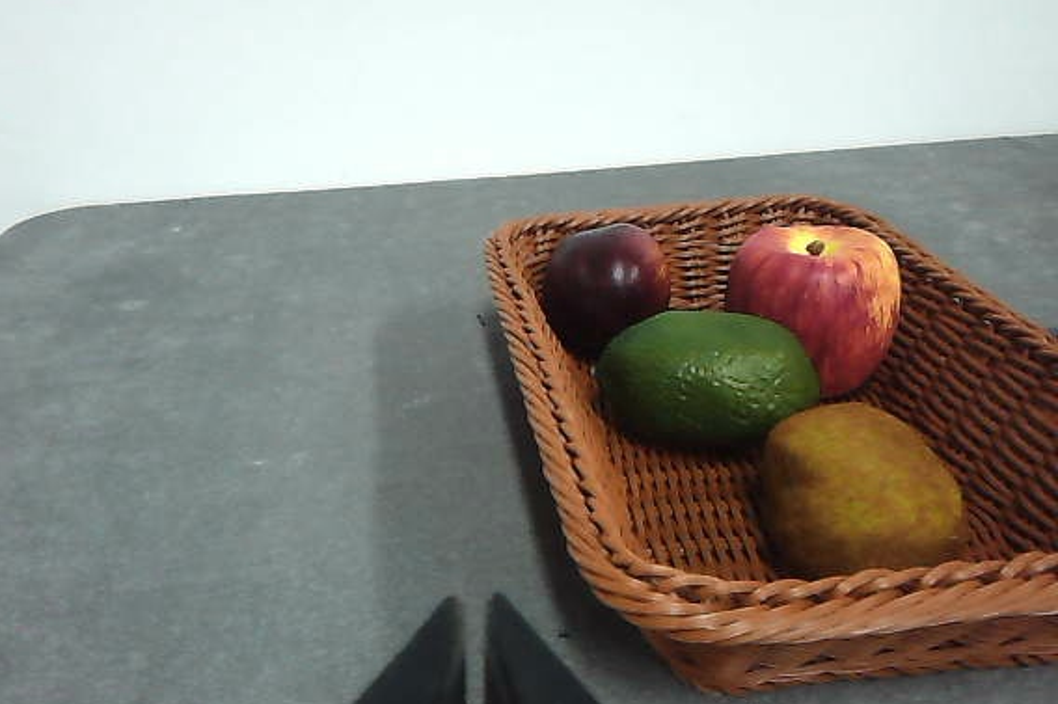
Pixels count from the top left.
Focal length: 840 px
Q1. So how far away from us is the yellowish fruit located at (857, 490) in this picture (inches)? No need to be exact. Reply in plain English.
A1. The distance from the camera to the yellowish fruit located at (857, 490) is 10 inches.

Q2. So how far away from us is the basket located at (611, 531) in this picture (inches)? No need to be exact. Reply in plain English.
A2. The distance from the camera to the basket located at (611, 531) is 9 inches.

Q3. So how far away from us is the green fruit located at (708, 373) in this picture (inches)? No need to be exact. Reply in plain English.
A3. The distance from the camera to the green fruit located at (708, 373) is 12 inches.

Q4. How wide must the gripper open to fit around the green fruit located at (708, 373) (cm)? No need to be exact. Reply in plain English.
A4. The width across the green fruit located at (708, 373) works out to 6 centimetres.

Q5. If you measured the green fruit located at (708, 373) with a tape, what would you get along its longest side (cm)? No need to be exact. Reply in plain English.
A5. At its longest, the green fruit located at (708, 373) measures roughly 8 centimetres.

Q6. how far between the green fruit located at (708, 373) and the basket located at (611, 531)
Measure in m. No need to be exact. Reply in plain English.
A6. Measured point to point, the green fruit located at (708, 373) and the basket located at (611, 531) are 0.12 metres apart.

